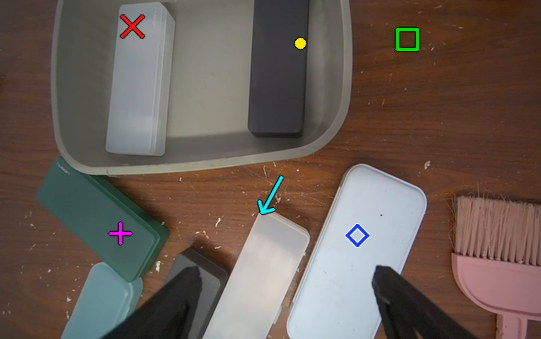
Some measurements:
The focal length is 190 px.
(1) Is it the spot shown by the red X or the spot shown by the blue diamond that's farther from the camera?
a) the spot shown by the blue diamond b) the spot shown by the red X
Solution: b
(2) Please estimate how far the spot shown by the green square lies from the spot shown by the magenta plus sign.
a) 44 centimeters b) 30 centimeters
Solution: a
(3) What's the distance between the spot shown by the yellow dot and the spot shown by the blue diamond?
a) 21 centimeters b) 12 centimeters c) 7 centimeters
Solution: a
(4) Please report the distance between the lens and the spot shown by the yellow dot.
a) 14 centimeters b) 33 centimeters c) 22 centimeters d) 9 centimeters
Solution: c
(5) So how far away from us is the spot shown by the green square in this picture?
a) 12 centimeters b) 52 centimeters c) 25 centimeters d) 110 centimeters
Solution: c
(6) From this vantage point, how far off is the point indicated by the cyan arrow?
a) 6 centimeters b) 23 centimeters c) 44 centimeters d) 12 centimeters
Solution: b
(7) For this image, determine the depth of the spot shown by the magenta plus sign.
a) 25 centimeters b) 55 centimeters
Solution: a
